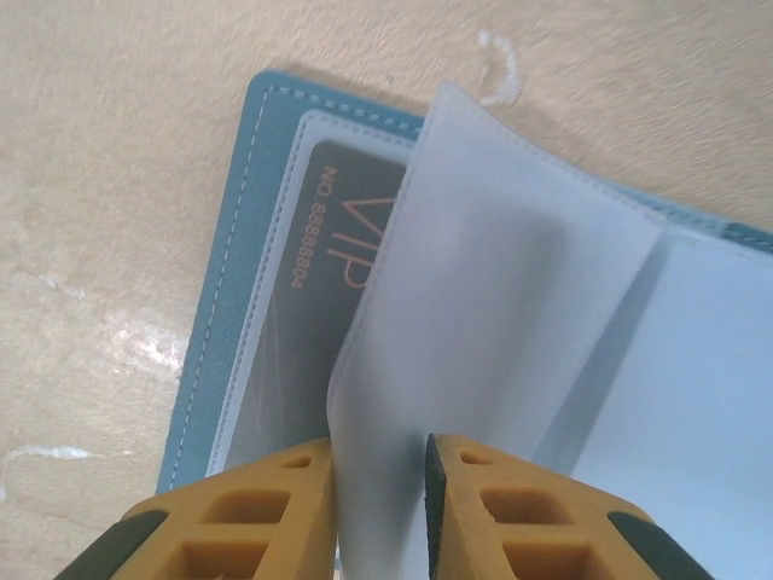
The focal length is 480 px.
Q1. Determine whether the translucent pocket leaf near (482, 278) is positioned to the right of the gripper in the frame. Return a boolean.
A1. True

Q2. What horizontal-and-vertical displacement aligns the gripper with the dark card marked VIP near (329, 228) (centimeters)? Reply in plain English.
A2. About 1.2 centimetres left and 4.0 centimetres up.

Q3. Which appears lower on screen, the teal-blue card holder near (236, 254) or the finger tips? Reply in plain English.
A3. In the picture, the finger tips appear lower than the teal-blue card holder near (236, 254).

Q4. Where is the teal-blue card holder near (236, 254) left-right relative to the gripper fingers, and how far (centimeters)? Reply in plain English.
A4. 3.2 centimetres left or so.

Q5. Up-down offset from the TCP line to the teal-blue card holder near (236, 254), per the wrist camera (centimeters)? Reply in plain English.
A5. 3.4 centimetres up in the tool frame.

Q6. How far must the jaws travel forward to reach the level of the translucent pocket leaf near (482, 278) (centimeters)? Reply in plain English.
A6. Approx. 2.1 centimetres.

